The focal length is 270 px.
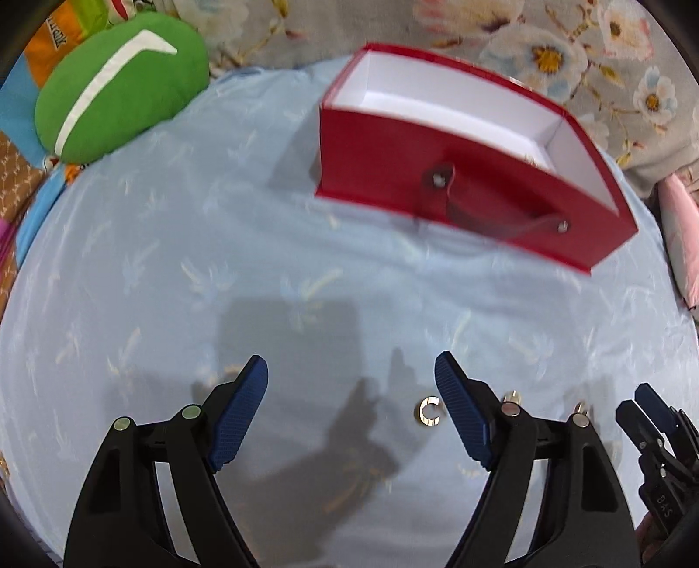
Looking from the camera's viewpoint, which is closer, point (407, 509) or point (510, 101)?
point (407, 509)

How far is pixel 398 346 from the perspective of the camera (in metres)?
0.17

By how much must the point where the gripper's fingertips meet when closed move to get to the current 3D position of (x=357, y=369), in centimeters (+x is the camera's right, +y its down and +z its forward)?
(0.5, 1.8, 3.2)

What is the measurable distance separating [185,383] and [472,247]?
249 millimetres

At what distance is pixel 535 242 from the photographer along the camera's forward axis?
21.7 cm

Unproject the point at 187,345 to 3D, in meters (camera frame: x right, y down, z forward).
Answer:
(-0.111, 0.042, 0.157)

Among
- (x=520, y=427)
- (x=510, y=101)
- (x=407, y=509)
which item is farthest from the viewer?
(x=510, y=101)

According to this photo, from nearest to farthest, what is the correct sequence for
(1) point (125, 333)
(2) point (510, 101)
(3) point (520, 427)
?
(3) point (520, 427) < (1) point (125, 333) < (2) point (510, 101)

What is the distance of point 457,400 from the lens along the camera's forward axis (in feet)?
0.29

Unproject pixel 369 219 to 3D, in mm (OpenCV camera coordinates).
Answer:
(17, -54, 222)

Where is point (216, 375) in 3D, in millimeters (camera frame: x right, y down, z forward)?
(-85, 59, 151)

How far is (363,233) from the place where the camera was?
21.4 centimetres

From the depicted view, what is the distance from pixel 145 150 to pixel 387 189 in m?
0.35

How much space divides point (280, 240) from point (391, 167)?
0.340ft

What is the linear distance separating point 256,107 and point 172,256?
0.26 m

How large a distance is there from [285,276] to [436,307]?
0.365 feet

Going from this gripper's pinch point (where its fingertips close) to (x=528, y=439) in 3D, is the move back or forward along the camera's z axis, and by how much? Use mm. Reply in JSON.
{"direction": "back", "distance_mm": 75}

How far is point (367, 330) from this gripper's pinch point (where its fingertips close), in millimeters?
47

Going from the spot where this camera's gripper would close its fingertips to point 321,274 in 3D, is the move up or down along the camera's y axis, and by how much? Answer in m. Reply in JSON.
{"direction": "up", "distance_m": 0.042}

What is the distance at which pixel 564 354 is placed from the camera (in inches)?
6.89

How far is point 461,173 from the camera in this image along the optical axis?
177mm

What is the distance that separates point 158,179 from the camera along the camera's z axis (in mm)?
235

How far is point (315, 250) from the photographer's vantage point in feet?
0.66

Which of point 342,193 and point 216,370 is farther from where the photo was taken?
point 342,193

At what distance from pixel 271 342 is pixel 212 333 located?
1.69 inches

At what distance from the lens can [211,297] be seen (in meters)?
0.18

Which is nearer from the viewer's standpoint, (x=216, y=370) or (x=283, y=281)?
(x=216, y=370)
